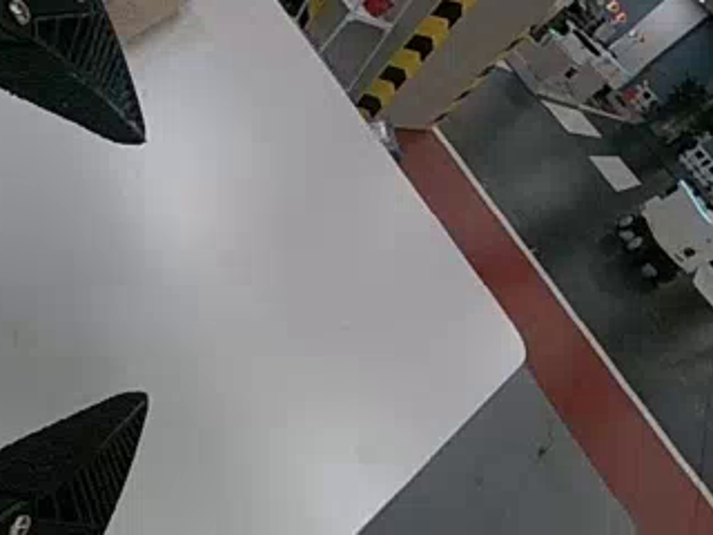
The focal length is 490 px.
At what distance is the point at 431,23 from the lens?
2.222 m

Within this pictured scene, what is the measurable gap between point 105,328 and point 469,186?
2.949 metres

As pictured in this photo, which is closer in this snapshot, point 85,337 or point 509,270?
point 85,337

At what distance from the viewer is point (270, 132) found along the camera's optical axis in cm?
52.7

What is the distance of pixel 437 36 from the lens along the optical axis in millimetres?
2244

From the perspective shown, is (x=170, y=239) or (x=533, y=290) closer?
(x=170, y=239)

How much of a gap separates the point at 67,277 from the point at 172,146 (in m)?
0.169

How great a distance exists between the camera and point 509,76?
19.492ft

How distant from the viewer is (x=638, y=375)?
2989mm

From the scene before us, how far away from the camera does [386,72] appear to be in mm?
2402

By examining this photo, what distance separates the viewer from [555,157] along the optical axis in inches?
197.12

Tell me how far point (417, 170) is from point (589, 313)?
1.443m

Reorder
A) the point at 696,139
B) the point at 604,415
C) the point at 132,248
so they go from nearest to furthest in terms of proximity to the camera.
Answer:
the point at 132,248
the point at 604,415
the point at 696,139

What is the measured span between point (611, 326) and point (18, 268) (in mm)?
3475

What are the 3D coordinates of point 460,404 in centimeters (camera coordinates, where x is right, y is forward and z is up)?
(9.9, 47.0, -13.2)

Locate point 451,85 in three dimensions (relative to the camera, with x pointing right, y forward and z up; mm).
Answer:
(539, 2776, 1040)

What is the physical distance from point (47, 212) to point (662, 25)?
1256.1cm

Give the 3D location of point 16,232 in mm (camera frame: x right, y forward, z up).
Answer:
(-211, 290, 21)

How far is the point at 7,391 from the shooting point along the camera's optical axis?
0.242m

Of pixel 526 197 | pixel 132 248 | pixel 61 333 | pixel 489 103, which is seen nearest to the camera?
pixel 61 333

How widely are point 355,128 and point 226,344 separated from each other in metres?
0.410

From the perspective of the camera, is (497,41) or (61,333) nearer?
(61,333)

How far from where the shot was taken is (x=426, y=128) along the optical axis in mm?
3091
